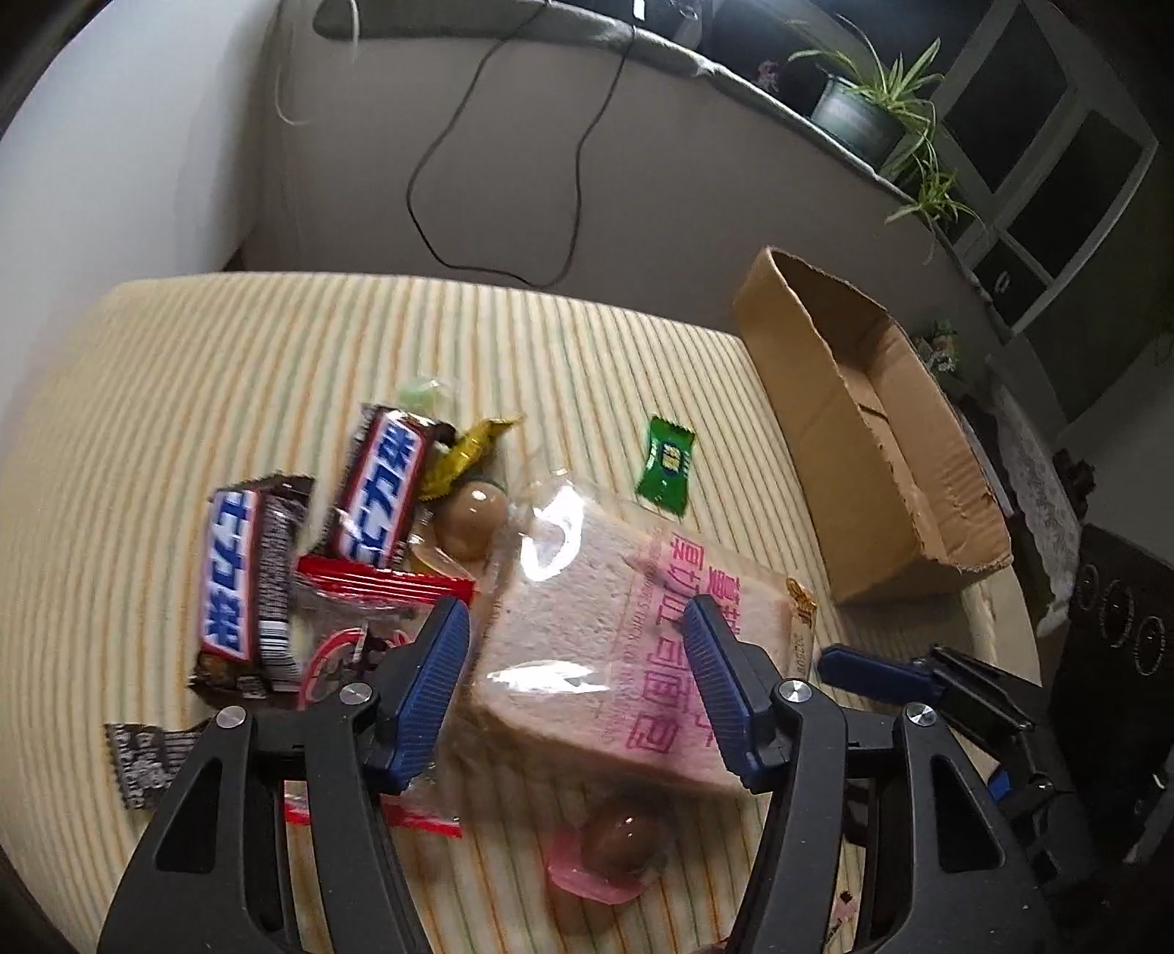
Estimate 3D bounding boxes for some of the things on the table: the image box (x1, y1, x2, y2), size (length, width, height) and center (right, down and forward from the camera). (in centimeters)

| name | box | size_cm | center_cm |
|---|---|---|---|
| brown round candy | [581, 798, 667, 878] | [2.9, 2.5, 1.5] | [1.1, 11.3, 10.8] |

